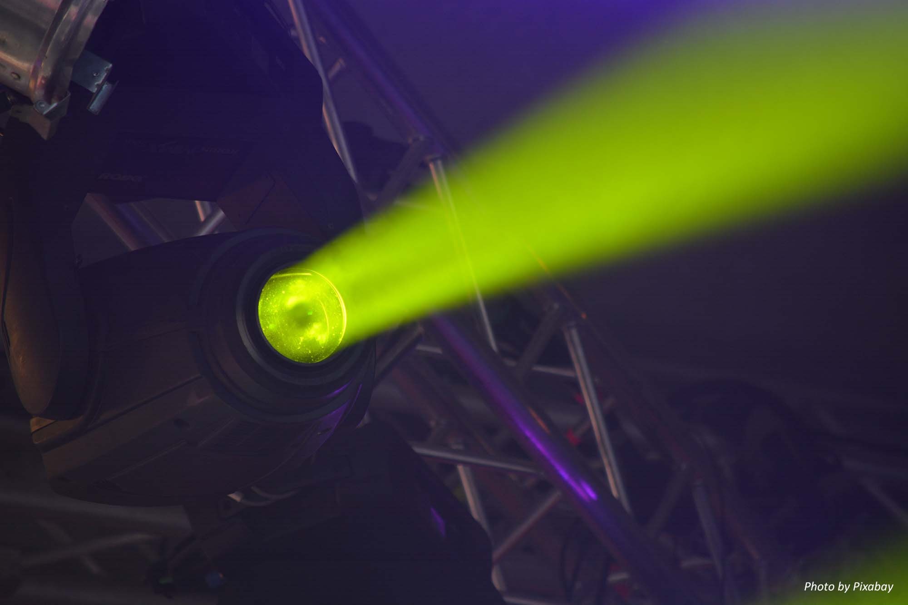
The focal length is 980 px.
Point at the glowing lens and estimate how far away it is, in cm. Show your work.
Position in the image: (301, 315)
Opposite edges: (277, 272), (327, 358)
Apparent size = √((327 - 277)² + (358 - 272)²) = 99 px
Actual size ≈ 9.4 cm
Distance from the camera = focal length · actual size / apparent size = 980 · 9.4 / 99 = 93.1 cm
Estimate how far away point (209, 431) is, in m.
0.887
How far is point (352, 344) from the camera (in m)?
0.942
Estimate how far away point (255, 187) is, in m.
1.045
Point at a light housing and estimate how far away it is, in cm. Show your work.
Position in the image: (196, 376)
Opposite edges: (46, 469), (313, 248)
Apparent size = √((313 - 46)² + (469 - 248)²) = 347 px
Actual size ≈ 31.9 cm
Distance from the camera = focal length · actual size / apparent size = 980 · 31.9 / 347 = 90.1 cm
